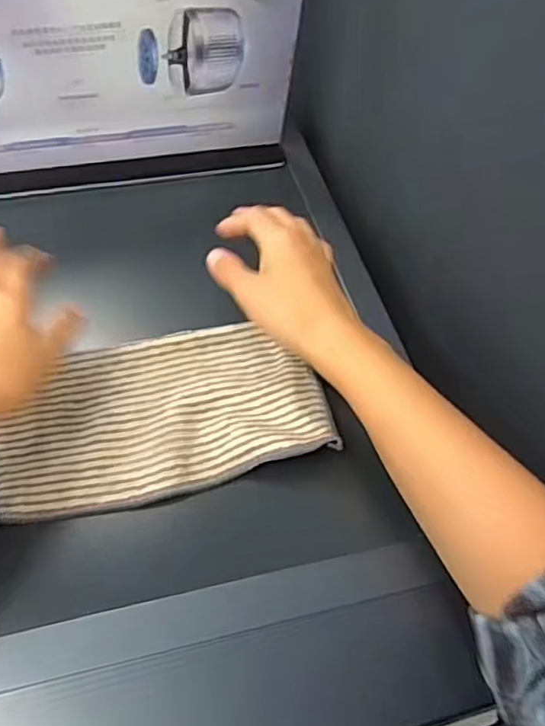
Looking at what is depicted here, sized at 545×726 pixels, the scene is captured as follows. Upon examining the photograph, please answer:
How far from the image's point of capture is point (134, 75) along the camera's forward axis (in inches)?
19.90

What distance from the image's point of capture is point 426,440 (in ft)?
1.147

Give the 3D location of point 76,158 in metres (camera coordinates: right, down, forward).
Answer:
(-0.177, -0.180, 0.545)

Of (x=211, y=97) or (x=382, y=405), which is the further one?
(x=211, y=97)

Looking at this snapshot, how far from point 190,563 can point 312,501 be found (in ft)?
0.316

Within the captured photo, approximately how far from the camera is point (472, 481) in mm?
336

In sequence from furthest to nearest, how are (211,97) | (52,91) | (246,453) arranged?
(211,97), (52,91), (246,453)

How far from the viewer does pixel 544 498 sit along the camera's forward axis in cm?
32.9

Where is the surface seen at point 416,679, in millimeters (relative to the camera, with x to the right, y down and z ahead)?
(95, 214, 406)

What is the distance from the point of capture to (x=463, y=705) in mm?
389

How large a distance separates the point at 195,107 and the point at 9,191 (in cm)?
18.3

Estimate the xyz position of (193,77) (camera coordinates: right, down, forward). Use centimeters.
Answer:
(-6.8, -23.5, 52.1)

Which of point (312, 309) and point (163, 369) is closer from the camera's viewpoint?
point (312, 309)

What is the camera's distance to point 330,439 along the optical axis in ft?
1.317

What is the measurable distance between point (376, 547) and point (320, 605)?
0.199ft

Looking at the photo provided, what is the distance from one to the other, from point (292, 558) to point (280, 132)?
0.390 meters

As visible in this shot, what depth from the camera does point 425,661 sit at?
404 millimetres

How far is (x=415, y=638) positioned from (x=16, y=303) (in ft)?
1.105

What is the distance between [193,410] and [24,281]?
5.47 inches

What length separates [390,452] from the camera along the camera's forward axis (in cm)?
36.8

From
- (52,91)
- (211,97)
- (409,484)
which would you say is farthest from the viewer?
(211,97)

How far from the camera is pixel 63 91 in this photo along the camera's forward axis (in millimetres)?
494
